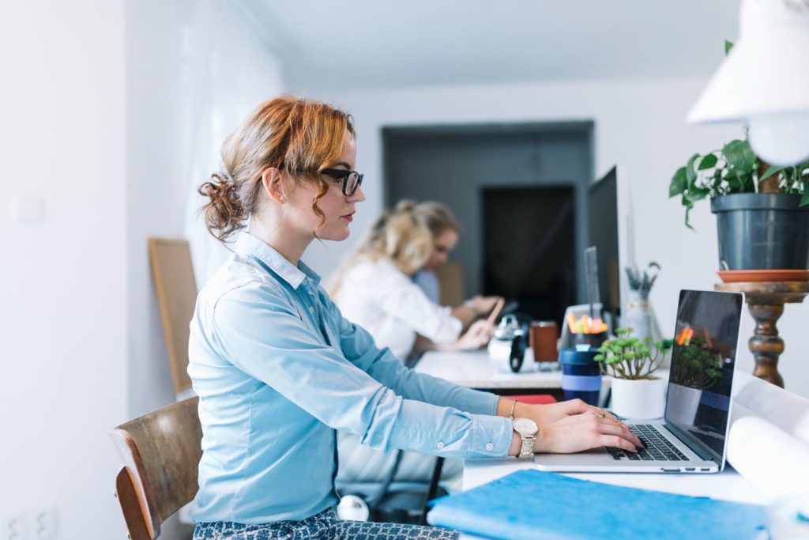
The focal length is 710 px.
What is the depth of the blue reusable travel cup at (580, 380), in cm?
160.8
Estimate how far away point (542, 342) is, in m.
2.309
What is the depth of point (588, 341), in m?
1.820
